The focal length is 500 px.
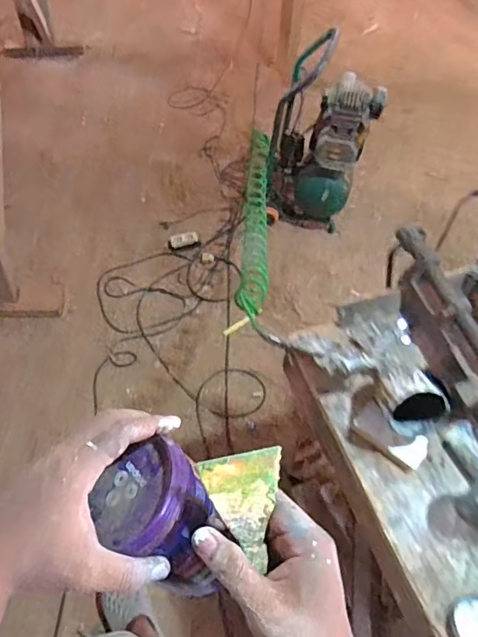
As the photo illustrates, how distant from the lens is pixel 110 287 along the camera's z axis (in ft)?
6.082

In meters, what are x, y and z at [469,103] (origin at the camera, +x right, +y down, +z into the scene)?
(0.999, -0.929, 2.364)

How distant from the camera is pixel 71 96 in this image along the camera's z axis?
2.549 meters

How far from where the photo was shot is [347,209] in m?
2.032

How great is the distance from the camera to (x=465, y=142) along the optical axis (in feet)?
7.315

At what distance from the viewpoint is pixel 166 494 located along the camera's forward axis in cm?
35.2

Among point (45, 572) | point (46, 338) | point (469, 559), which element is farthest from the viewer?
point (46, 338)

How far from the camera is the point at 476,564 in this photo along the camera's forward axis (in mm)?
675

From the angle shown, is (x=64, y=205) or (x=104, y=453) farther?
(x=64, y=205)

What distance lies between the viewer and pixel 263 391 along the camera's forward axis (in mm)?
1637

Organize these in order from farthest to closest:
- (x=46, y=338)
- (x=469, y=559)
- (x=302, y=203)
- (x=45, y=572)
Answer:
(x=302, y=203)
(x=46, y=338)
(x=469, y=559)
(x=45, y=572)

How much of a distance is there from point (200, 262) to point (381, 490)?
132.2cm

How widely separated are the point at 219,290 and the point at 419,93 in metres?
1.381

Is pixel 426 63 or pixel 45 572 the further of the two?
pixel 426 63

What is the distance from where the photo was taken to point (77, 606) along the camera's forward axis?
127.3 cm

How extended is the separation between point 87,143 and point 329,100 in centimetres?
123.6

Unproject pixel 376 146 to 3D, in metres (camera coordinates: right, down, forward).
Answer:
(0.576, -0.720, 2.251)

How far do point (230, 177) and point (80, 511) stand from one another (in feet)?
6.345

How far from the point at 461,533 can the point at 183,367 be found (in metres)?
1.116

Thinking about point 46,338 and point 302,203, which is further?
point 302,203

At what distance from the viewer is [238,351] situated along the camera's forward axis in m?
1.714

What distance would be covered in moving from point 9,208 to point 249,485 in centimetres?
205.6

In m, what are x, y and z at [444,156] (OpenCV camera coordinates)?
(0.841, -0.659, 2.203)
